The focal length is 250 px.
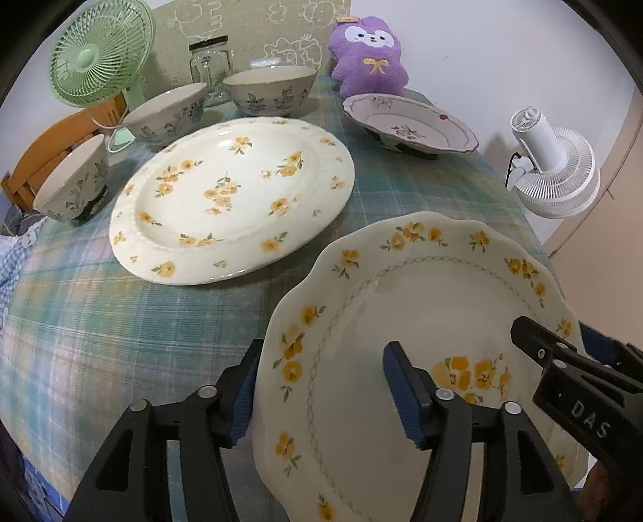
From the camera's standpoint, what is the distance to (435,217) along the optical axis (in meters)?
0.14

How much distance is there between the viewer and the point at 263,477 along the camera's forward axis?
6.8 centimetres

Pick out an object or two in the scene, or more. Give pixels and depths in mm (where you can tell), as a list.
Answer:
- wooden chair (44, 157)
- green desk fan (100, 60)
- glass jar (210, 60)
- purple plush toy (370, 52)
- round yellow-flowered plate (232, 197): 190 mm
- purple-flowered plate (410, 121): 291 mm

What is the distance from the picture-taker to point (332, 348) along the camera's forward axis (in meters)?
0.12

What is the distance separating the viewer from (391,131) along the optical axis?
266mm

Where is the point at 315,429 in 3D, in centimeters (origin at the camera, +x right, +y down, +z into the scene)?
(-0.4, 6.7, 9.6)

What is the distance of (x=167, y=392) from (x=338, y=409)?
10.3 centimetres

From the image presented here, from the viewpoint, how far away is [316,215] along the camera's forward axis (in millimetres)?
144

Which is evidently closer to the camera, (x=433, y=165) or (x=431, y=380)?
(x=431, y=380)

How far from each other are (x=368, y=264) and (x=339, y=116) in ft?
0.91

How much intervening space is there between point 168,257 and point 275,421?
108 mm

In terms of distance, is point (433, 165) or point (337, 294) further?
point (433, 165)

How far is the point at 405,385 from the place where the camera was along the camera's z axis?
0.08 m

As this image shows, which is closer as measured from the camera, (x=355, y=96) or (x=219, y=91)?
(x=355, y=96)

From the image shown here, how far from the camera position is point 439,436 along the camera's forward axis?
5.6cm

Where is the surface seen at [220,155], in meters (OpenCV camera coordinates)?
(-0.107, -0.128, 0.214)

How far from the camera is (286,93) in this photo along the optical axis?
9.02 inches

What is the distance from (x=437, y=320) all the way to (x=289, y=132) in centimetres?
20.7
